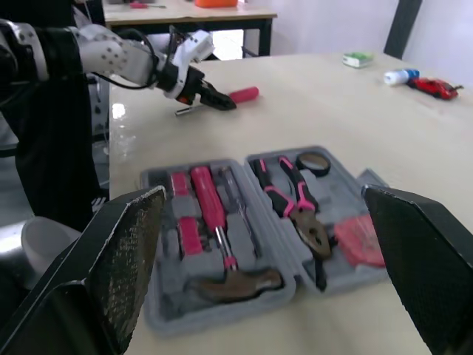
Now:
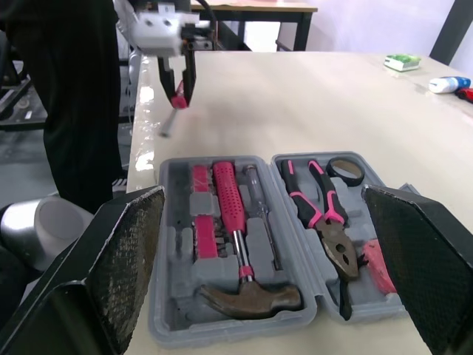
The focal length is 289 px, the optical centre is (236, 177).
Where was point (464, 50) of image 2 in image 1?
[412, 44]
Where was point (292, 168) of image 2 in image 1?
[264, 166]
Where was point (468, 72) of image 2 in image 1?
[419, 64]
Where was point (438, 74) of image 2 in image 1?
[391, 68]
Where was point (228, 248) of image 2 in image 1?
[211, 243]
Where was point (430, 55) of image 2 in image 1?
[384, 51]
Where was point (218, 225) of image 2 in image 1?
[200, 224]
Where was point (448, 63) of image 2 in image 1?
[400, 58]
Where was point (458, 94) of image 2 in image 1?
[410, 84]
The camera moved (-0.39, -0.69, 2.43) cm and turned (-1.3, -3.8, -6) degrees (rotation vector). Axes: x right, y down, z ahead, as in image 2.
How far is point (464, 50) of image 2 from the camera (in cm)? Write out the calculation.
Match in image 1: (412, 44)
Lens distortion: too large to triangulate
Depth ≈ 76.6 cm
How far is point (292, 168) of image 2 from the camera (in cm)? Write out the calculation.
Match in image 1: (264, 166)
Lens distortion: small
Corrected for the turn = (264, 166) rotated by (1.3, 3.8, 6) degrees = (285, 163)
Disparity in x = 285 - 292 = -7 px, too small to triangulate
Depth ≈ 32.8 cm
